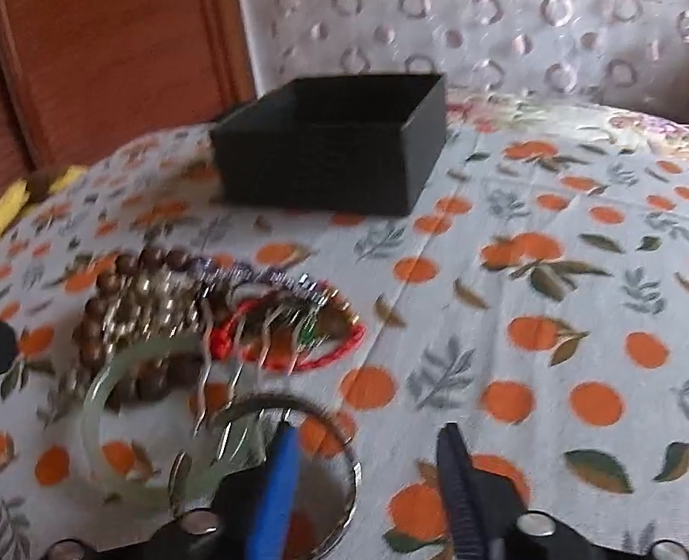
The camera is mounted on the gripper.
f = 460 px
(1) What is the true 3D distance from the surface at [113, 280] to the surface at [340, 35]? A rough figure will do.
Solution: 222 cm.
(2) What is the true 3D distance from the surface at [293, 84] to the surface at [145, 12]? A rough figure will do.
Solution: 98 cm.
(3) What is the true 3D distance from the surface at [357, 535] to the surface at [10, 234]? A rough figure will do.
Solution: 44 cm.
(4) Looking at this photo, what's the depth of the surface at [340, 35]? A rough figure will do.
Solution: 206 cm.
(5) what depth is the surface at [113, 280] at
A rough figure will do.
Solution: 21 cm.
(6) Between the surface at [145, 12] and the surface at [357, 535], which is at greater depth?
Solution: The surface at [145, 12].
